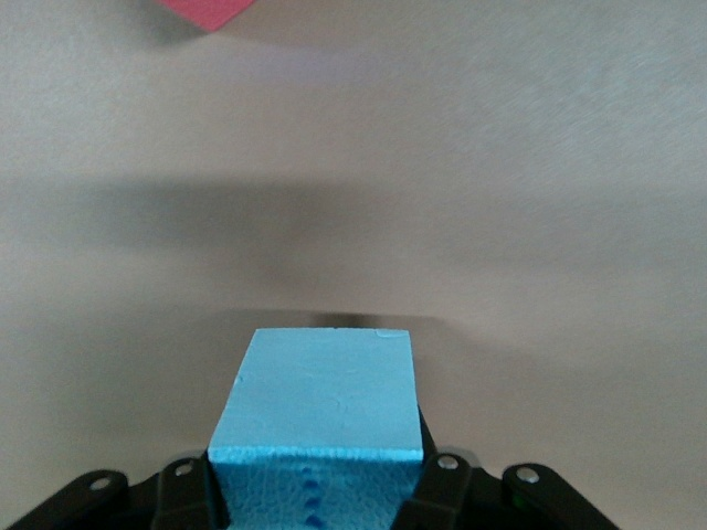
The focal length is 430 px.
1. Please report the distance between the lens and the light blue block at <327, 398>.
approximately 5.0 inches
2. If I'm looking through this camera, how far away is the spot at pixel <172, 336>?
approximately 8.4 inches
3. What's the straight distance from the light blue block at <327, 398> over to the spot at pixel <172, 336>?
approximately 4.7 inches
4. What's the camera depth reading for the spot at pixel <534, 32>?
approximately 6.4 inches
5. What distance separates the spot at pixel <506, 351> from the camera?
approximately 7.7 inches
